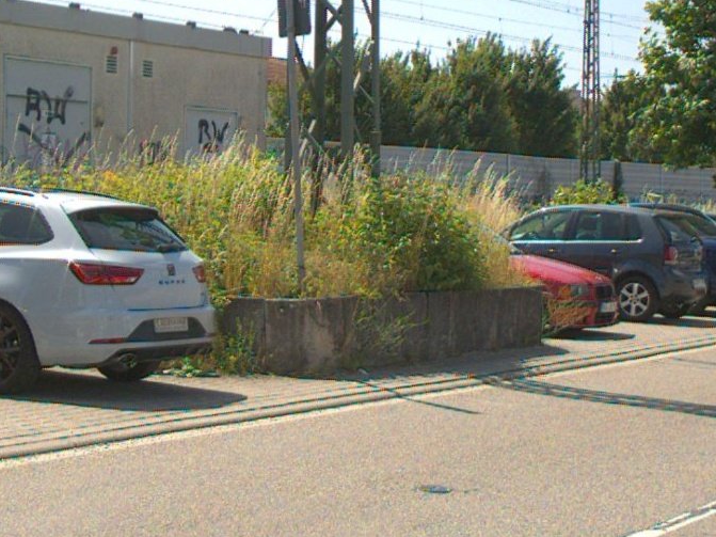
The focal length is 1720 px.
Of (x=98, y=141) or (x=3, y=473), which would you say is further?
(x=98, y=141)

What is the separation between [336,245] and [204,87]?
27.1 ft

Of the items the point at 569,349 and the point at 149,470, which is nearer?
the point at 149,470

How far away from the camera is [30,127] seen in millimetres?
20664

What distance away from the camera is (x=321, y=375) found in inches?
566

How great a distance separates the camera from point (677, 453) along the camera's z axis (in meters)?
11.3

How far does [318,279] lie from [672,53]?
1912 centimetres

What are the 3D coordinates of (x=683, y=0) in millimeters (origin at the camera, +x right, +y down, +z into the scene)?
(6092, -4782, 32478)

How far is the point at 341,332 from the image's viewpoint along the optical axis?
48.0ft

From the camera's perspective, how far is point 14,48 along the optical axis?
803 inches

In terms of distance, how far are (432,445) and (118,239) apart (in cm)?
287

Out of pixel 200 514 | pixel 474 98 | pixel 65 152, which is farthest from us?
pixel 474 98

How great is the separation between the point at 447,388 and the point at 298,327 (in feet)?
4.41

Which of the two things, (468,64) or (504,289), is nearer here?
(504,289)

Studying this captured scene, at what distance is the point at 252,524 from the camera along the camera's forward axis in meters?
8.28

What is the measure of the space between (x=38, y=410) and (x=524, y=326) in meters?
7.29

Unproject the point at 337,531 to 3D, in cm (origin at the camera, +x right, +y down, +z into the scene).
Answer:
(-10, 119, 825)

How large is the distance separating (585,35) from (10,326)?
6309cm

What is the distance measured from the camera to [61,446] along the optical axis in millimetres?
10153

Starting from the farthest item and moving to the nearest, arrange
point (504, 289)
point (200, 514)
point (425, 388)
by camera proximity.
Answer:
point (504, 289) > point (425, 388) > point (200, 514)

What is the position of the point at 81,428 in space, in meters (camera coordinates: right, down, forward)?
(-1.75, 0.97, 10.84)

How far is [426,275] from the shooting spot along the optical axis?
633 inches

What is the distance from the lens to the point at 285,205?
17.4 m
